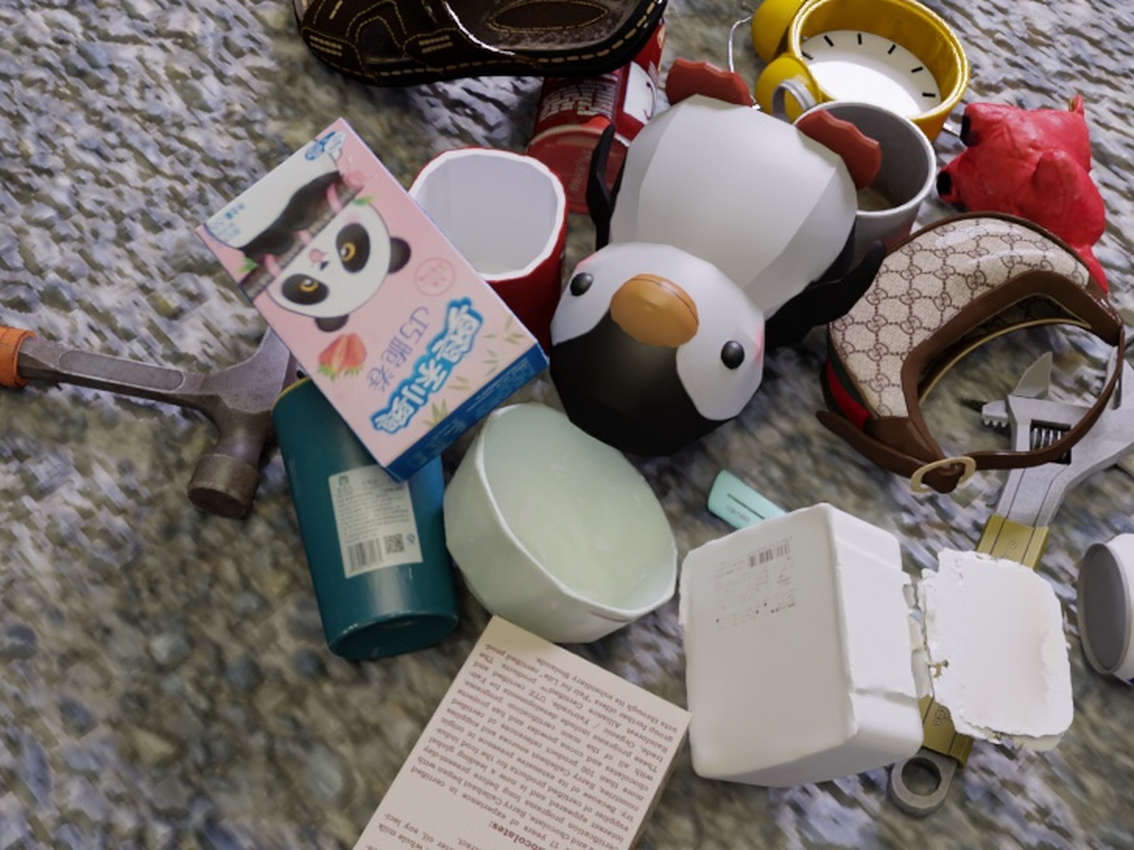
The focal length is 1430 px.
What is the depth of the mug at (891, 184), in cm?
81.4
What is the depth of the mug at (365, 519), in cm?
66.6
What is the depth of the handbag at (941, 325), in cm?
74.8
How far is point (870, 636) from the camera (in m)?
0.59
